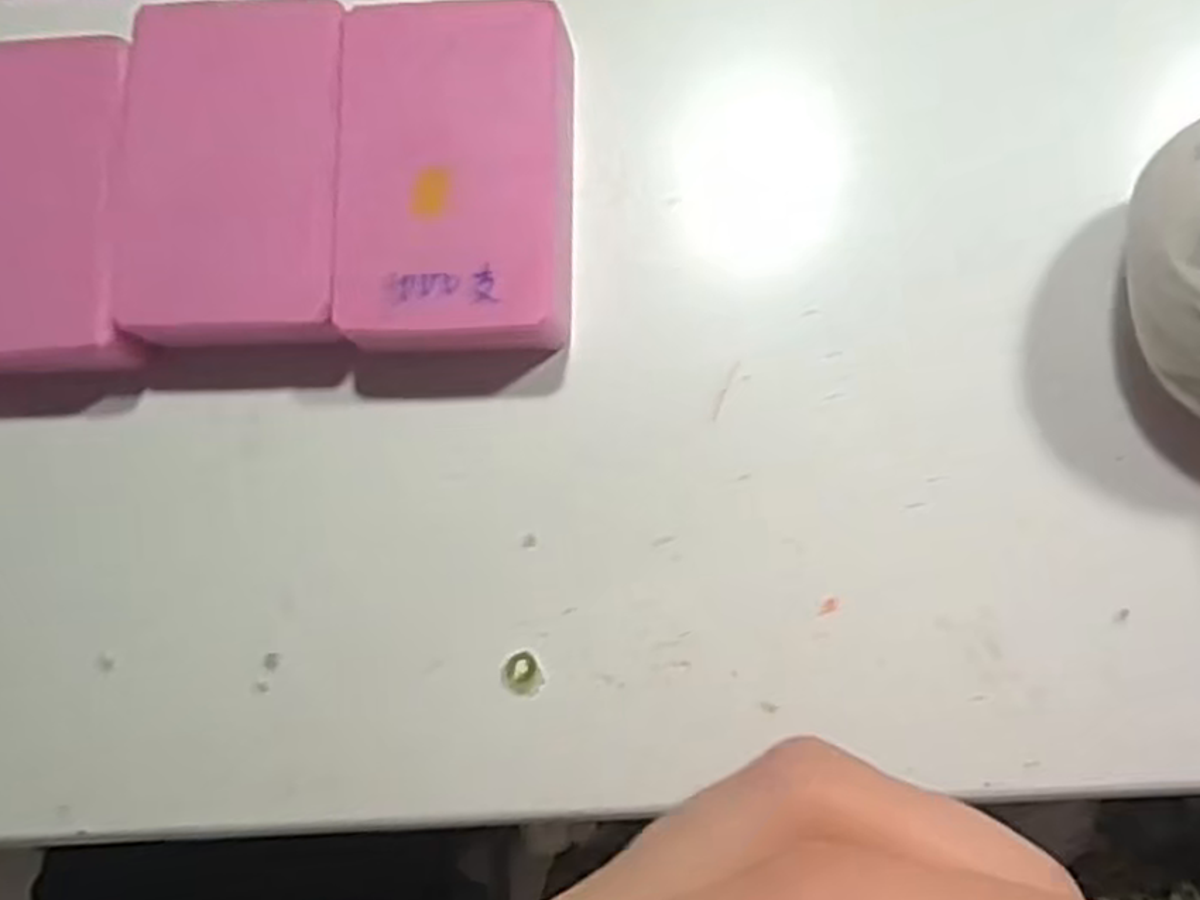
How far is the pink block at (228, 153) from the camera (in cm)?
21.3
